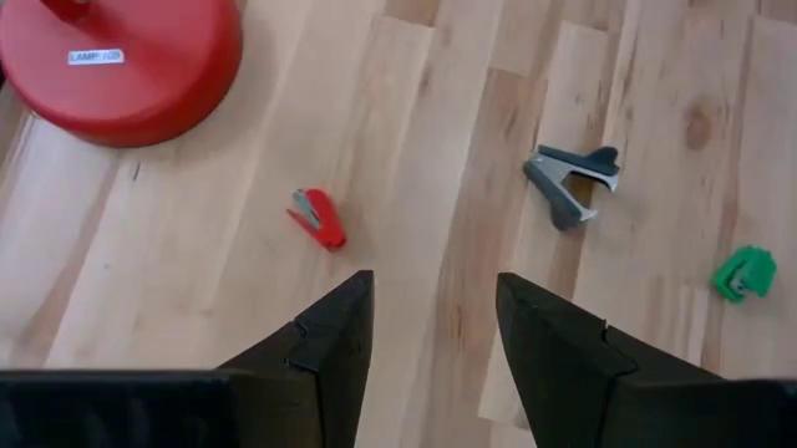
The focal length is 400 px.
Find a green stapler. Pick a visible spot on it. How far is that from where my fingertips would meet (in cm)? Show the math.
Where the fingertips would meet: at (438, 298), depth ≈ 11.0 cm
Green stapler: at (744, 271), depth ≈ 24.8 cm
Ahead = object depth − fingertip depth = 24.8 − 11.0 = 13.8 cm
Right of the fingertips ≈ 20.4 cm
Down from the fingertips ≈ 0.8 cm
Straight-line distance = √(ahead² + right² + down²) = √(13.8² + 20.4² + 0.8²) = 24.6 cm
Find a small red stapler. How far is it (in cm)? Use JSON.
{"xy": [316, 219], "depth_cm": 25.0}
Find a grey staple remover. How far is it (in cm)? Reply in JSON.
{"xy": [549, 169], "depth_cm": 25.8}
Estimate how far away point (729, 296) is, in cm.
25.3
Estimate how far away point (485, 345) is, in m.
0.255
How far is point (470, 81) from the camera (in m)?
0.282
